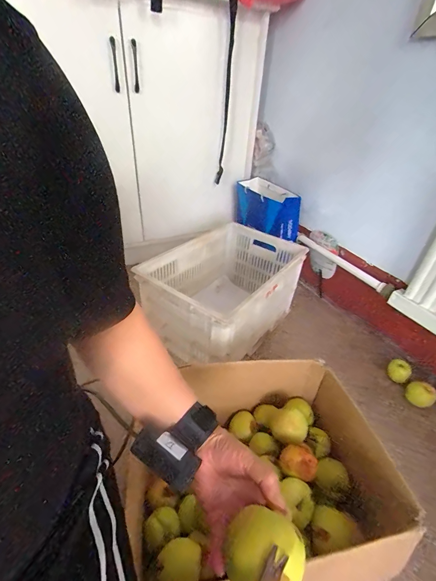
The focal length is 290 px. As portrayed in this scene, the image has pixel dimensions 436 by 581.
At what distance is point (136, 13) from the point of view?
2.866 feet

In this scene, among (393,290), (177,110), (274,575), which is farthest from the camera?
(177,110)

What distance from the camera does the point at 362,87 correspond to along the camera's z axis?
0.948 metres

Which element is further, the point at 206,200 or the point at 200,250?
the point at 206,200

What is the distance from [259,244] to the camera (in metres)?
1.065

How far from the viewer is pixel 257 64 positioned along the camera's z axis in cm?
112.9

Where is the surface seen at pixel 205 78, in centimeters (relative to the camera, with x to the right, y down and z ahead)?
(-4.5, -76.2, 102.5)

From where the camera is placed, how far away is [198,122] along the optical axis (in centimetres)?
111.2

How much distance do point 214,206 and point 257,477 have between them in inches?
45.56

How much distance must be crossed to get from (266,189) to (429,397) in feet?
3.078

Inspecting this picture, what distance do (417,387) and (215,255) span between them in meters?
0.721

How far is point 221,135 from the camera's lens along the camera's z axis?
3.859 ft

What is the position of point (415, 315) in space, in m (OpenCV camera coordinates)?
(0.548, 0.068, 0.792)

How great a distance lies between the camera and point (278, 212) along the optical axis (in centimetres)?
109.6

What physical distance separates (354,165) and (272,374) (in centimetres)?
93.2

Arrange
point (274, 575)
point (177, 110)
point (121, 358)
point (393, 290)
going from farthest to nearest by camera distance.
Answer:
1. point (177, 110)
2. point (393, 290)
3. point (121, 358)
4. point (274, 575)

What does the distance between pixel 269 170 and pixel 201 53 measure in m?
0.473

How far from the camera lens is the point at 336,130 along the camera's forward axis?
1.144 meters

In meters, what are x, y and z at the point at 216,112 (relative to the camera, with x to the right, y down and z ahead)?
(-0.007, -0.697, 1.119)

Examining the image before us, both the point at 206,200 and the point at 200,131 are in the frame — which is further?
the point at 206,200

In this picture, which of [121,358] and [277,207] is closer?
[121,358]

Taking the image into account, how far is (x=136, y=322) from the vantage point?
334mm

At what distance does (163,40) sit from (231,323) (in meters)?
0.950
